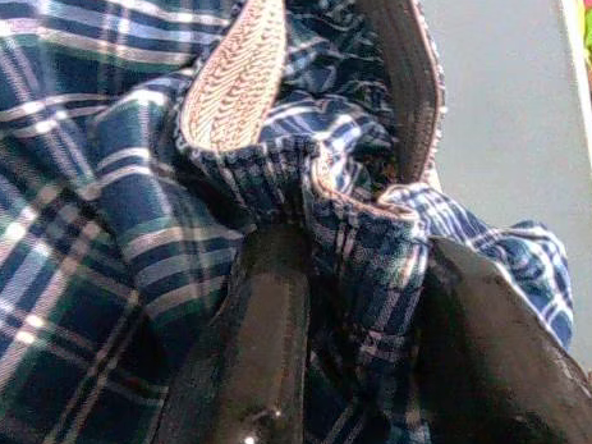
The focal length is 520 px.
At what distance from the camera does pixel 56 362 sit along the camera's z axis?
90mm

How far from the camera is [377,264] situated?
74mm

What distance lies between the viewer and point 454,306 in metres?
0.069

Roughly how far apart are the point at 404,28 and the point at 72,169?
0.083 meters

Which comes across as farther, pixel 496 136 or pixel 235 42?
pixel 496 136

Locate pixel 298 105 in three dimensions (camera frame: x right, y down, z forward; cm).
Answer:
(0.1, -2.9, 13.1)

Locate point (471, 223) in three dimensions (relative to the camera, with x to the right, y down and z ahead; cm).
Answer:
(4.5, 0.0, 13.2)

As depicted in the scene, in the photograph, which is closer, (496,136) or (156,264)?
(156,264)

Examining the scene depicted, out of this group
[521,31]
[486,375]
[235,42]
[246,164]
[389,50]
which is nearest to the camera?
[486,375]

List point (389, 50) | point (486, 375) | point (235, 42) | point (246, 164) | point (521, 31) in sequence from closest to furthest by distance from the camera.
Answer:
1. point (486, 375)
2. point (246, 164)
3. point (235, 42)
4. point (389, 50)
5. point (521, 31)

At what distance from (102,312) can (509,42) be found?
21.9 cm

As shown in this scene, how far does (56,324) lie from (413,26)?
0.102m

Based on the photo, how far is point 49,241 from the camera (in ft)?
0.309

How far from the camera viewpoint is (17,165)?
0.092 meters

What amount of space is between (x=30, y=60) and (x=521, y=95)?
0.741ft

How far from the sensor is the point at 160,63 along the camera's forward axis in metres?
0.115

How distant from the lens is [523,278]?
13.2cm

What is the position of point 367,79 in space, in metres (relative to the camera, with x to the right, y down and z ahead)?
(0.019, -0.037, 0.137)

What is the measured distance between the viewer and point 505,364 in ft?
0.198

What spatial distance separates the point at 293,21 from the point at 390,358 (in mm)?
95

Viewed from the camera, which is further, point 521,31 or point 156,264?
point 521,31

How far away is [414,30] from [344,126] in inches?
1.16

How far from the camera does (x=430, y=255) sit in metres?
0.079
